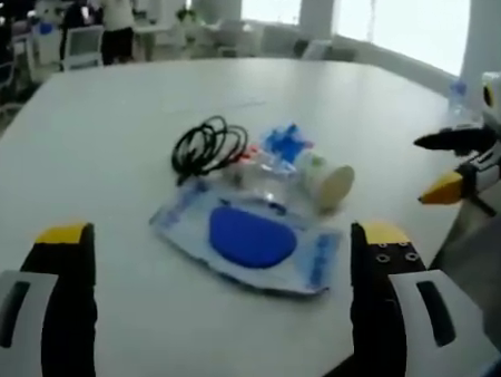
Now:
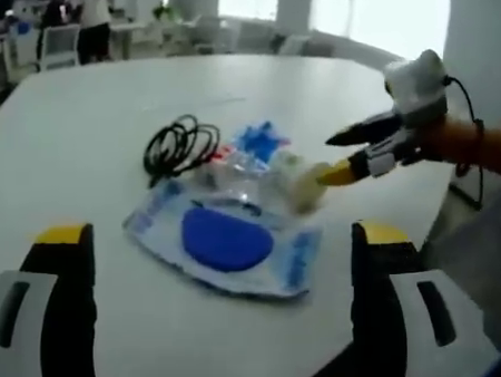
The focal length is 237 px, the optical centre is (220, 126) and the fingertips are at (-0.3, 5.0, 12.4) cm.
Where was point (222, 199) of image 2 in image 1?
[248, 198]
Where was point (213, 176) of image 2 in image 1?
[240, 176]
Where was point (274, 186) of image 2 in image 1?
[299, 187]
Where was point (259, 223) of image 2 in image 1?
[284, 222]
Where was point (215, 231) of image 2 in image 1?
[241, 229]
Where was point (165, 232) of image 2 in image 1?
[192, 229]
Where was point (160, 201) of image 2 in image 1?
[188, 198]
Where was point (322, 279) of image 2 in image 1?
[342, 278]
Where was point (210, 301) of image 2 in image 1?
[235, 297]
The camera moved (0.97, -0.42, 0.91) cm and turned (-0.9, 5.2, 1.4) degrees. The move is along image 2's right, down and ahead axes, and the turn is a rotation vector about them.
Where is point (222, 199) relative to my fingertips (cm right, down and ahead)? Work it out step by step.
Same point in image 1: (248, 198)
Lens distortion: small
With the camera's turn undone = (248, 198) rotated by (0.9, -5.2, -1.4) degrees = (228, 193)
Shift in x = 228 − 222 = 6 px, too small to triangulate
Depth by eye ≈ 30.3 cm
Right of the camera ≈ 0.3 cm
Down from the camera ≈ 9.6 cm
From the fingertips = (right, down, depth) − fingertips = (0.3, 9.6, 30.3) − (-0.3, 5.0, 12.4) = (0.6, 4.6, 17.9) cm
Between the fingers? no
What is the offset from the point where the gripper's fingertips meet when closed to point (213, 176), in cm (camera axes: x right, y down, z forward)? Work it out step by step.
Same point in image 1: (240, 176)
Lens distortion: small
With the camera's turn undone = (240, 176) rotated by (0.9, -5.2, -1.4) degrees = (220, 172)
Shift in x = 220 − 213 = 7 px, too small to triangulate
Depth by eye ≈ 31.9 cm
Right of the camera ≈ -1.0 cm
Down from the camera ≈ 6.9 cm
From the fingertips = (right, down, depth) − fingertips = (-1.0, 6.9, 31.9) − (-0.3, 5.0, 12.4) = (-0.7, 1.9, 19.5) cm
Between the fingers? no
